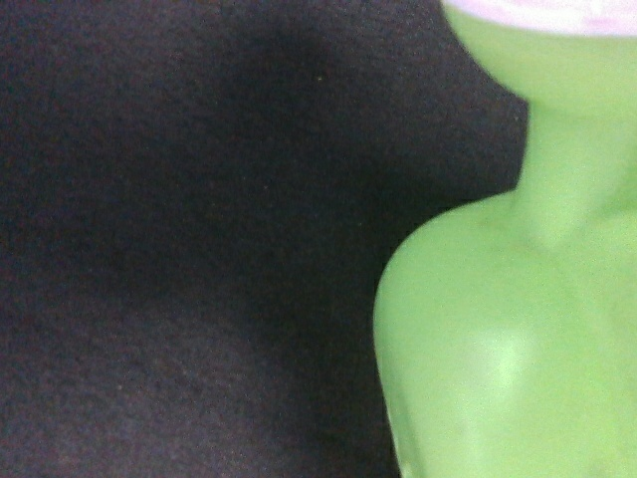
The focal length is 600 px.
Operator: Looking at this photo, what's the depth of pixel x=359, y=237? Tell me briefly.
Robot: From the lens, pixel x=359, y=237 is about 15.2 centimetres away.
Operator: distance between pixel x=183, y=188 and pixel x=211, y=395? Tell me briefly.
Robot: The Euclidean distance from pixel x=183, y=188 to pixel x=211, y=395 measures 5.3 centimetres.
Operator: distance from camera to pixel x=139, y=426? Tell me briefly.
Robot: Judging by eye, pixel x=139, y=426 is 15.3 centimetres from the camera.
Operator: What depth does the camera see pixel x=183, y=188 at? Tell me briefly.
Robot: Pixel x=183, y=188 is at a depth of 15.3 centimetres.
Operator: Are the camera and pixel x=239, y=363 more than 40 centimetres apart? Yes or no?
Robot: no
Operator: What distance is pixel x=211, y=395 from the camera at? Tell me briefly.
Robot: The distance between the lens and pixel x=211, y=395 is 15.3 centimetres.
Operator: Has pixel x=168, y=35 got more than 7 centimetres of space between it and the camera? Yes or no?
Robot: yes
